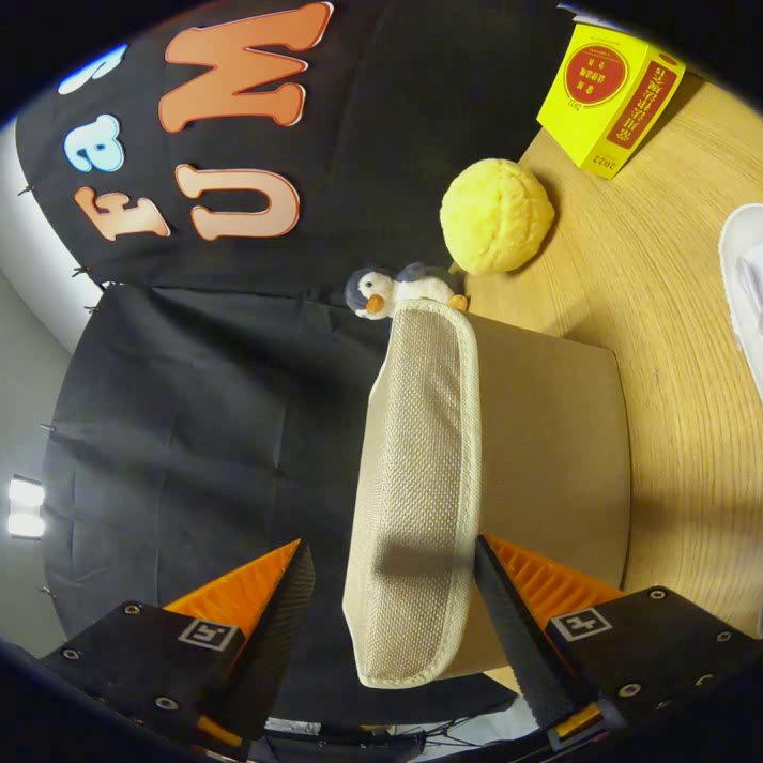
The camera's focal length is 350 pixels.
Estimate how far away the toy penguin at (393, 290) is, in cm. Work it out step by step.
Actual size ≈ 20.3 cm
Edges: (344, 296), (459, 284)
Size in the image = √((459 - 344)² + (296 - 284)²) = 116 px
Distance from the camera = focal length × actual size / size in the image = 350 × 20.3 / 116 = 61.2 cm
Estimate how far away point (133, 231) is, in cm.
73.1
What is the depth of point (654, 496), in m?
0.180
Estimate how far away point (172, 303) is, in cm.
110.2
